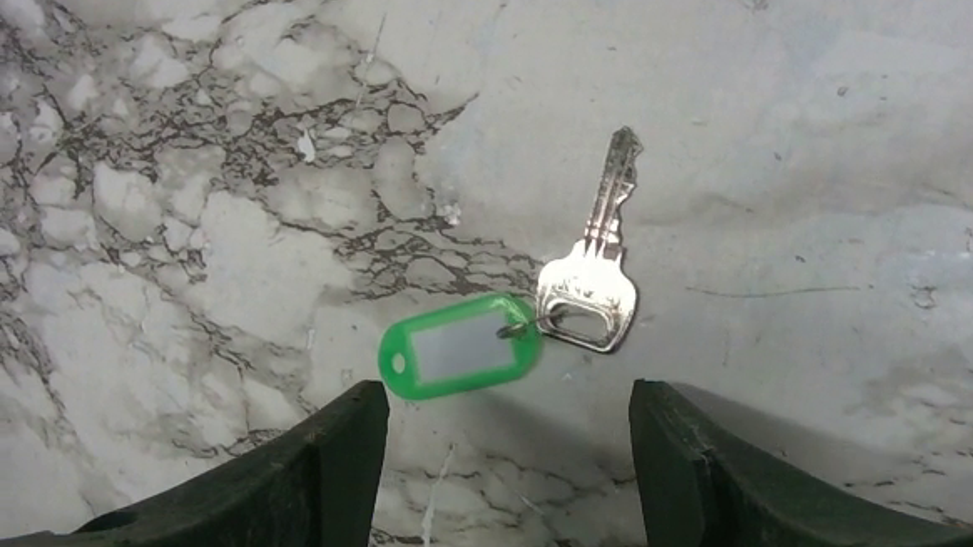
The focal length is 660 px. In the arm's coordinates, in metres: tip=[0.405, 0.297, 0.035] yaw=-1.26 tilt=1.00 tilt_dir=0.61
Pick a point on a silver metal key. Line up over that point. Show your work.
Silver metal key: at (585, 283)
Spot straight below the gripper: (538, 389)
Error right in the image ≈ 0.013 m
Error up in the image ≈ 0.025 m
Image right, in the arm's axes = (cos(yaw), sin(yaw)) = (cos(-1.26), sin(-1.26)) = (0.306, -0.952)
Image up, in the arm's axes = (-sin(yaw), cos(yaw)) = (0.952, 0.306)
Move = error right · image right + error up · image up = 0.013 · (0.306, -0.952) + 0.025 · (0.952, 0.306) = (0.028, -0.005) m
Goal = tip + move = (0.405, 0.297) + (0.028, -0.005) = (0.433, 0.292) m
Length of the move = √(0.028² + (-0.005)²) = 0.028 m
Lined up to begin with (within 0.02 m)? 0.028 ≥ 0.02, so no
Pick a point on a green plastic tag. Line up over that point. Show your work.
Green plastic tag: at (443, 352)
Spot straight below the gripper: (538, 389)
Error right in the image ≈ -0.027 m
Error up in the image ≈ 0.009 m
Image right, in the arm's axes = (cos(yaw), sin(yaw)) = (cos(-1.26), sin(-1.26)) = (0.306, -0.952)
Image up, in the arm's axes = (-sin(yaw), cos(yaw)) = (0.952, 0.306)
Move = error right · image right + error up · image up = -0.027 · (0.306, -0.952) + 0.009 · (0.952, 0.306) = (0.000, 0.028) m
Goal = tip + move = (0.405, 0.297) + (0.000, 0.028) = (0.405, 0.325) m
Length of the move = √(0.000² + 0.028²) = 0.028 m
Lined up to begin with (within 0.02 m)? 0.028 ≥ 0.02, so no
